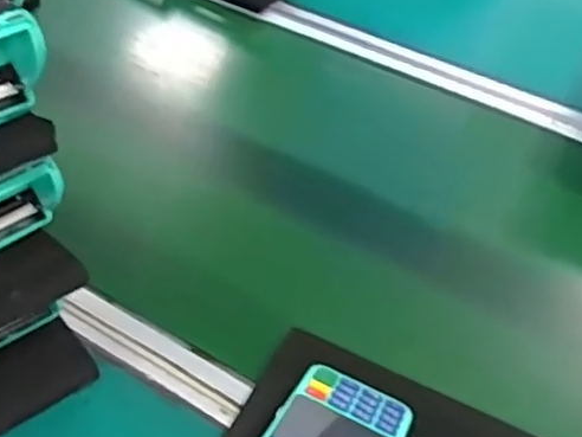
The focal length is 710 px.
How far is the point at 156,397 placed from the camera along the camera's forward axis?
1.545 feet

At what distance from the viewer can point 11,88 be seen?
1.223 ft

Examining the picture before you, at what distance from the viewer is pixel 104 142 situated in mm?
898

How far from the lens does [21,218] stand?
429 millimetres

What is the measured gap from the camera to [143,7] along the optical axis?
0.86 meters

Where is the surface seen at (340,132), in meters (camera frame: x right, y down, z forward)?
(0.056, -0.107, 0.954)

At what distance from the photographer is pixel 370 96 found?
36.77 inches

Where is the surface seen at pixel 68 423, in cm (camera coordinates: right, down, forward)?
(-15.0, 13.8, 45.0)

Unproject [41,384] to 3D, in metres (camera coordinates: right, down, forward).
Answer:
(-0.175, 0.116, 0.470)

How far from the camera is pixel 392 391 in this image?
1.653ft

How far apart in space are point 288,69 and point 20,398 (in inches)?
22.99

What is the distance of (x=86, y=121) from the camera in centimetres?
88.2

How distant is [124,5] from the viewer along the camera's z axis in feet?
2.81
